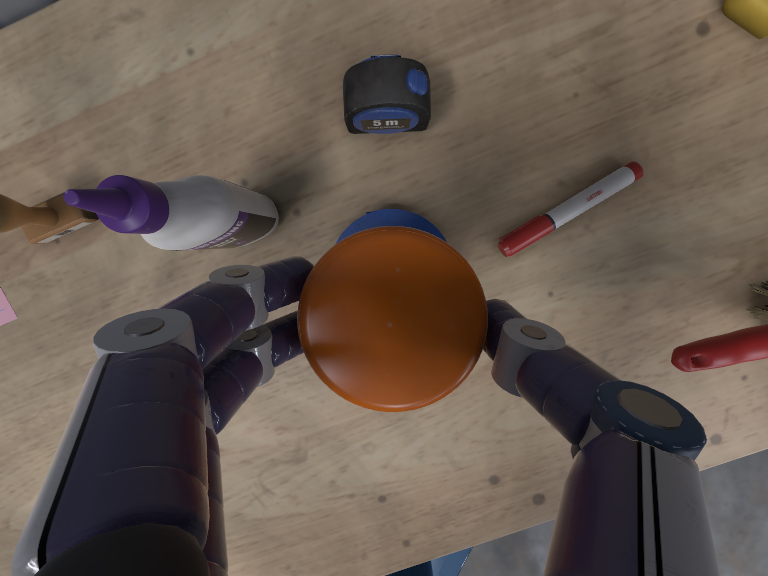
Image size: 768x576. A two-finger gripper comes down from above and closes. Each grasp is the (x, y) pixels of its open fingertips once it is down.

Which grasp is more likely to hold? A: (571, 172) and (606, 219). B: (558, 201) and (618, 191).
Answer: A

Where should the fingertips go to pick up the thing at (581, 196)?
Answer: [[553, 193], [573, 228]]

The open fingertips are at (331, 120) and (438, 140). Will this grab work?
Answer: No

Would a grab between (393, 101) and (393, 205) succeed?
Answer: No

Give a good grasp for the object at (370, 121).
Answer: [[332, 95], [442, 106]]

